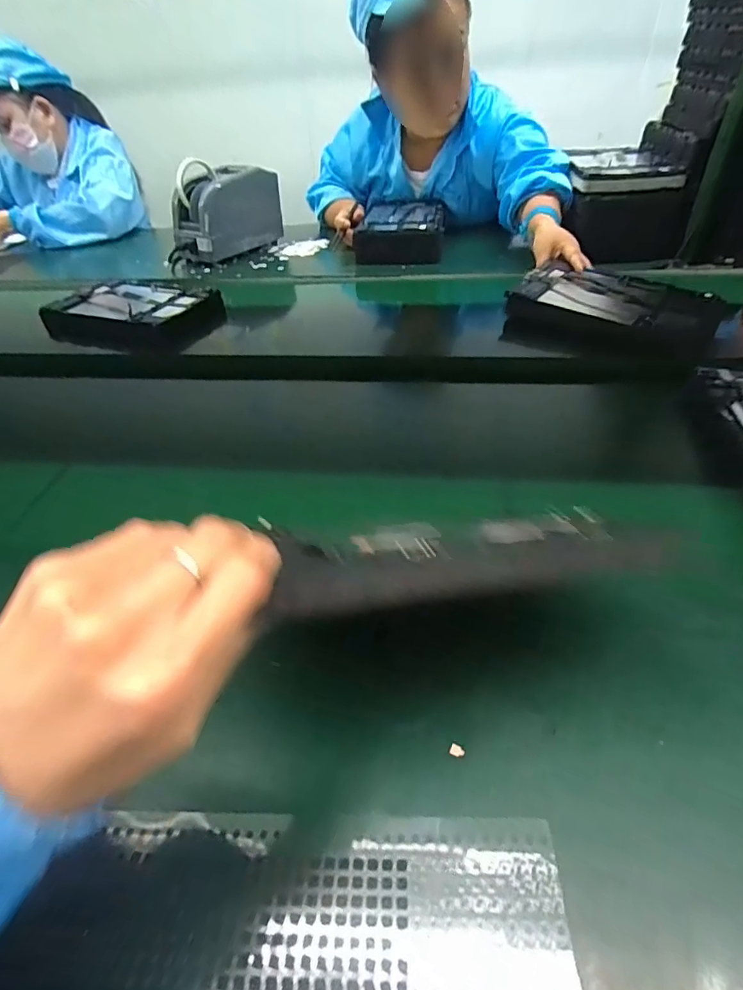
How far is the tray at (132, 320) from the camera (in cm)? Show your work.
Opposite edges: (38, 315), (226, 315)
Physical span ≈ 32.0 cm
Span in pixels = 226 − 38 = 188 px
Focal length ≈ 480 px
Distance = focal length × physical span / span in pixels = 480 × 32.0 / 188 = 81.7 cm
